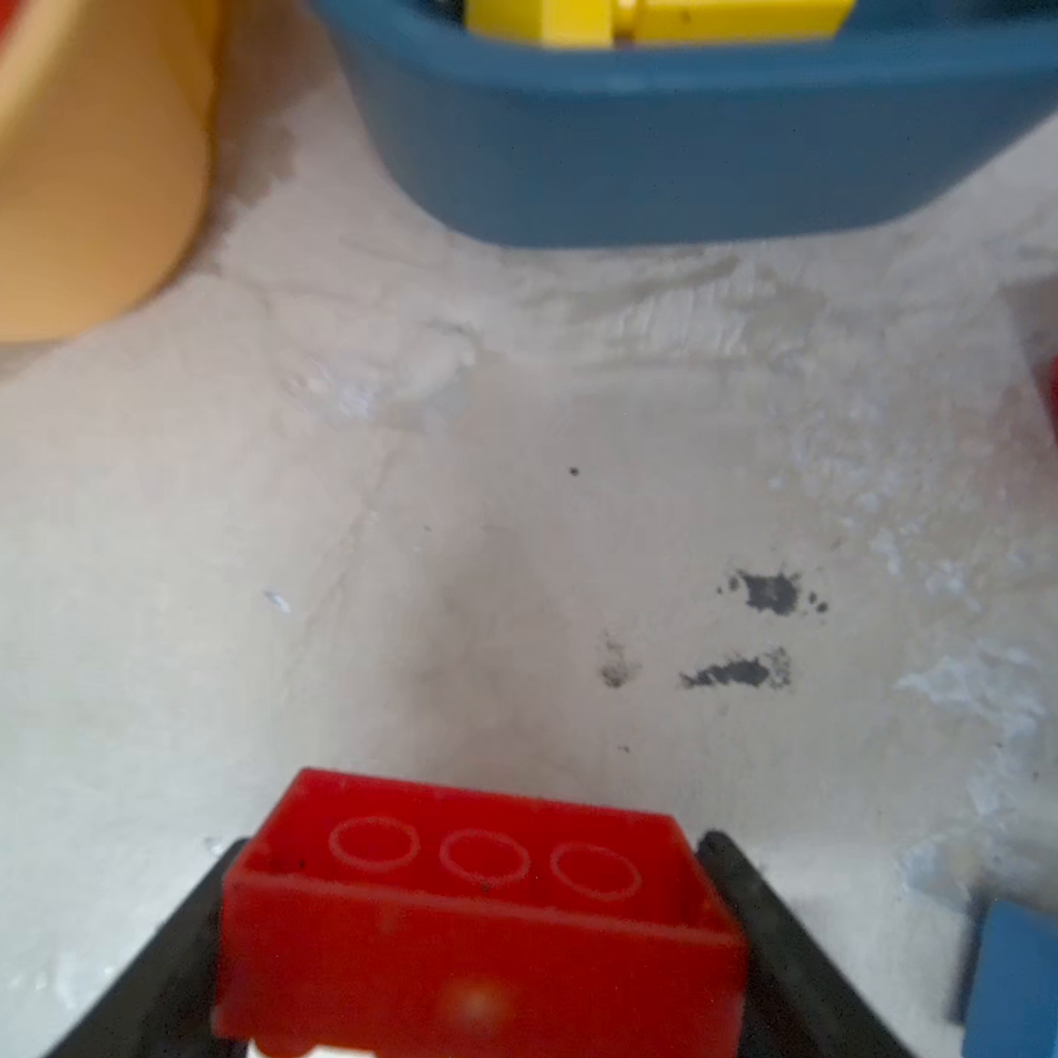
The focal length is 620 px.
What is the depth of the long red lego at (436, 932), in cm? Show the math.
Real size: about 5.9 cm
Edge pixels: (223, 905), (745, 973)
Size in the image = sqrt((745 - 223)^2 + (973 - 905)^2) = 526 px
Depth = focal length * real size / size in the image = 620 * 5.9 / 526 = 7.0 cm
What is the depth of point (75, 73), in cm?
8.5
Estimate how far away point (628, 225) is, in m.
0.12
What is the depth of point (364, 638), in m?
0.14
